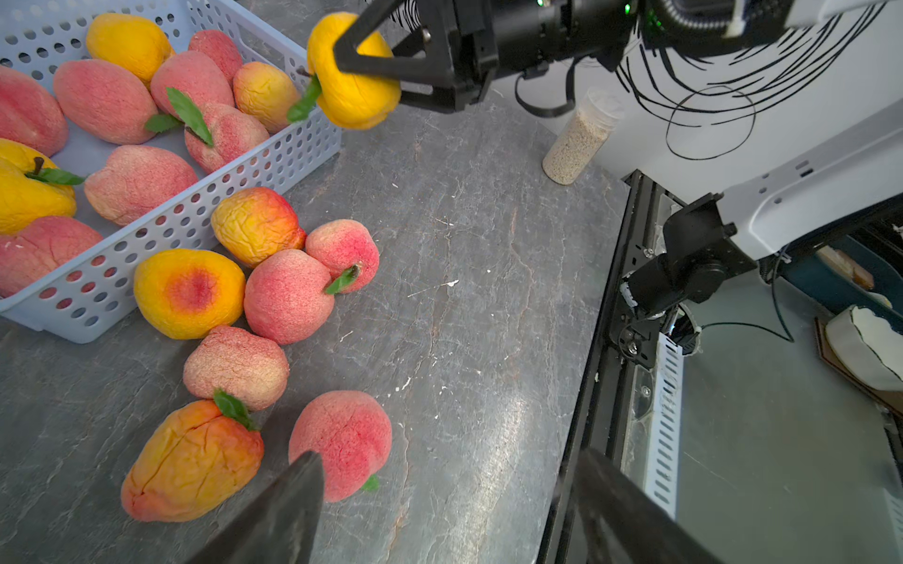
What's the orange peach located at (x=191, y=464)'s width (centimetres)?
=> around 6.0 cm
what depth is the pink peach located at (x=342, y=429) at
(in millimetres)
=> around 212 mm
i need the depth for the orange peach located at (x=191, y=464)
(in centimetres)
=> around 19.4 cm
